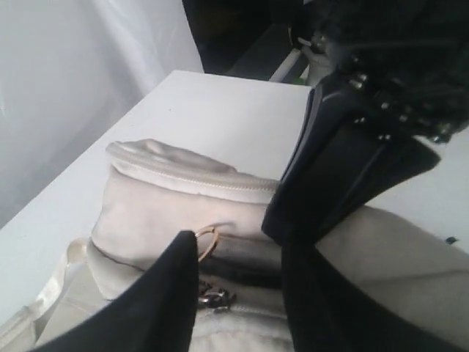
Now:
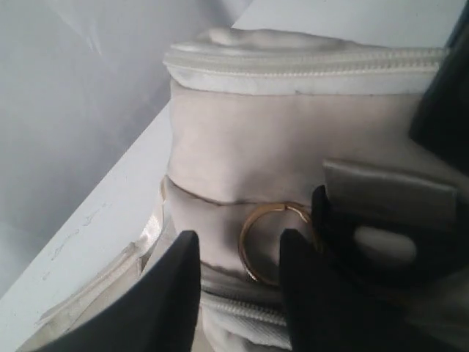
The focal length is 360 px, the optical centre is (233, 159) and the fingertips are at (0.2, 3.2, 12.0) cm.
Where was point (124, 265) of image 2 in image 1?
[16, 329]
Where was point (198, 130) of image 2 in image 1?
[126, 206]
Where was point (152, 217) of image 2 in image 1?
[50, 280]
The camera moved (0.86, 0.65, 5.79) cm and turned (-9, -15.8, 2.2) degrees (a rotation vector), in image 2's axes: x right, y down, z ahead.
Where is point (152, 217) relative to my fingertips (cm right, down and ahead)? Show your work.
Match in image 1: (50, 280)
Lens distortion: small, but there's too little parallax to triangulate reliably
Estimated depth ≈ 34.2 cm
Right of the camera = (x - centre x) * depth / focal length = (152 - 233) * 34.2 / 360 = -7.7 cm
Down from the camera = (y - centre y) * depth / focal length = (217 - 159) * 34.2 / 360 = 5.5 cm
From the fingertips = (right, down, depth) - fingertips = (-7.7, 5.5, 34.2) - (0.2, 3.2, 12.0) = (-7.9, 2.3, 22.2) cm
Between the fingers? no
